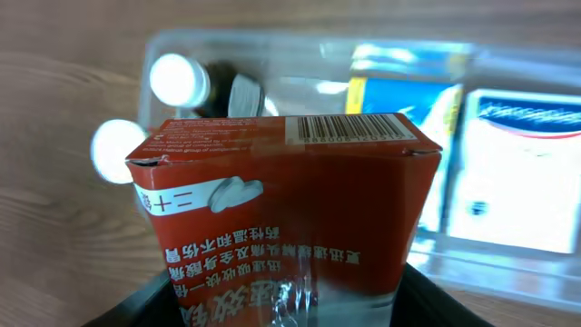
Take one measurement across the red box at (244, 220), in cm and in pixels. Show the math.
Actual size ≈ 5.6 cm
Endpoints: (151, 220), (418, 220)
Size in pixels = 418 - 151 = 267 px
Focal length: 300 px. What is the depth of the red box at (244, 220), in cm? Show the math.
Depth = focal length × actual size / size in pixels = 300 × 5.6 / 267 = 6.3 cm
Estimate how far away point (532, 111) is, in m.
0.174
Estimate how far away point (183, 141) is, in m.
0.065
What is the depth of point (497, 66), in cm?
21.1
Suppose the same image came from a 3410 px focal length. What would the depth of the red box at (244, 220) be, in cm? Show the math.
Depth = focal length × actual size / size in pixels = 3410 × 5.6 / 267 = 71.5 cm
